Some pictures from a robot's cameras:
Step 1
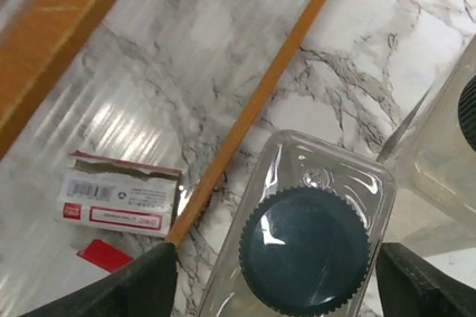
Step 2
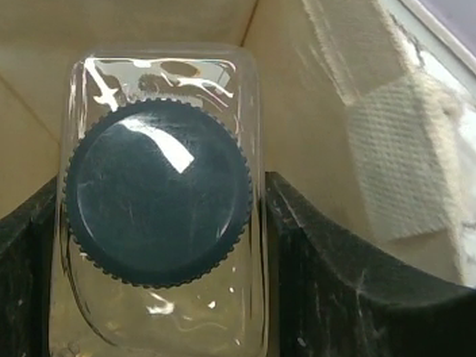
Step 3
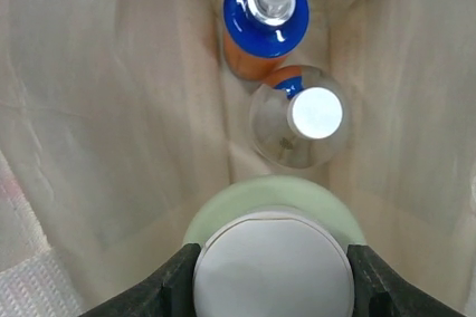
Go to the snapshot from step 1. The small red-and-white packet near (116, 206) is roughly 2 inches across.
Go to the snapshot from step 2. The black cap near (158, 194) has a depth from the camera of 4 inches.
